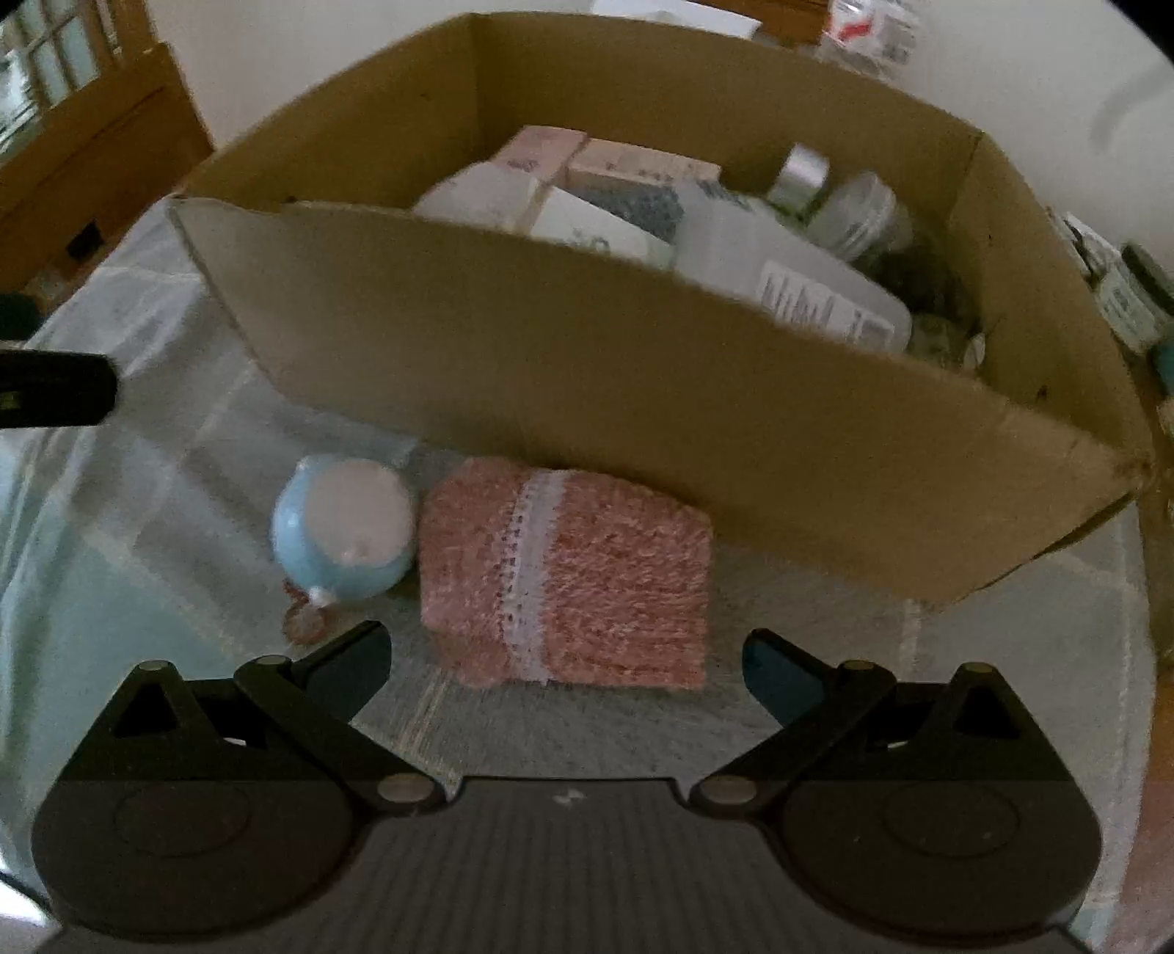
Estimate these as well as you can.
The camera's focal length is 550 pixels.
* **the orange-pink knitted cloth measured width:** 79 millimeters
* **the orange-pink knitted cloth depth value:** 141 millimeters
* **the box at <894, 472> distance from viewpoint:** 114 millimeters
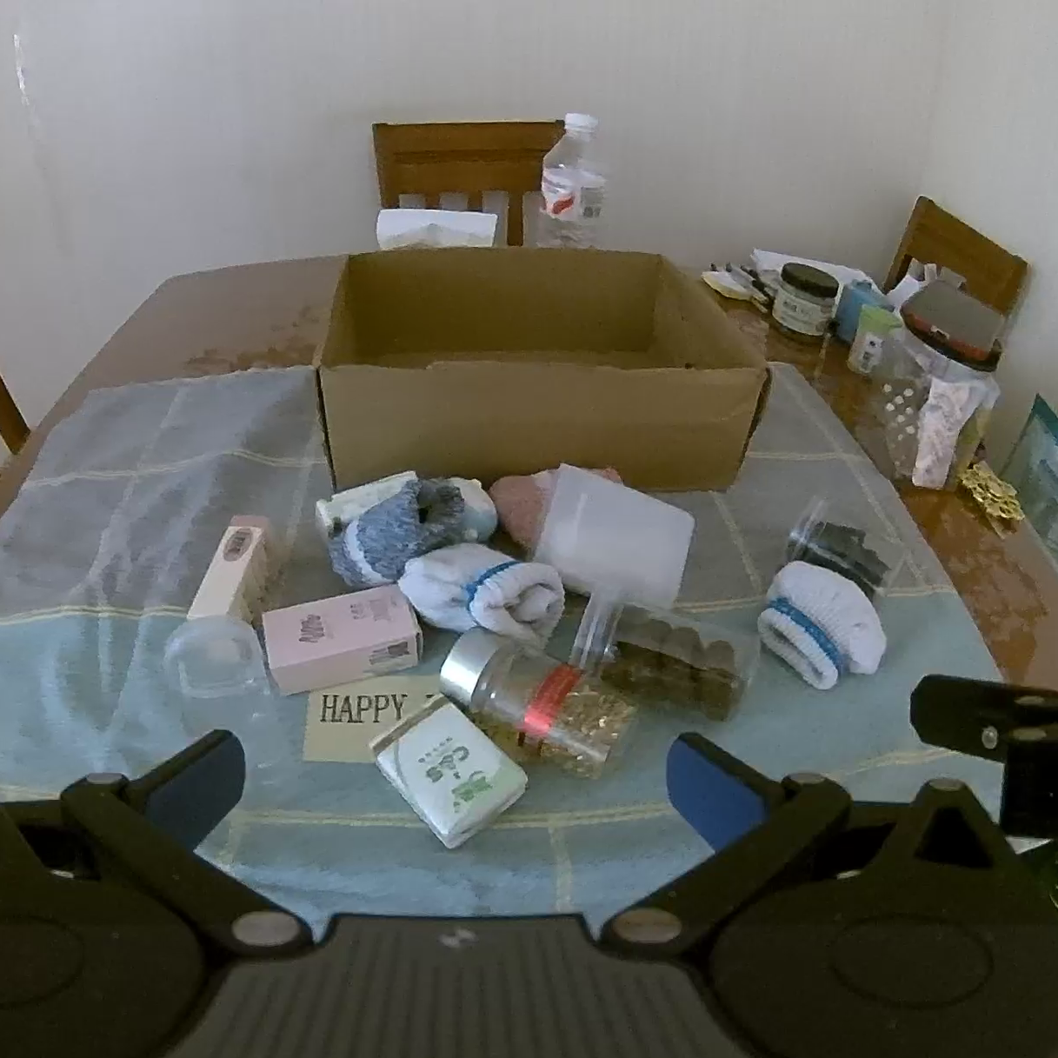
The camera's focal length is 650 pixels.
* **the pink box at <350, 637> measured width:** 45 millimeters
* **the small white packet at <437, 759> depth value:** 287 millimeters
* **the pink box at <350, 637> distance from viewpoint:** 327 millimeters
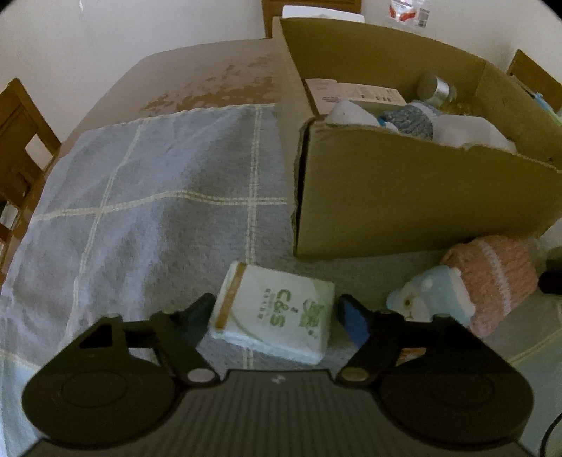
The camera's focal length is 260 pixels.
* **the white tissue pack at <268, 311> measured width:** 60 millimeters
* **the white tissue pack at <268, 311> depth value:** 130 millimeters
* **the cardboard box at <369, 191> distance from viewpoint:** 111 millimeters
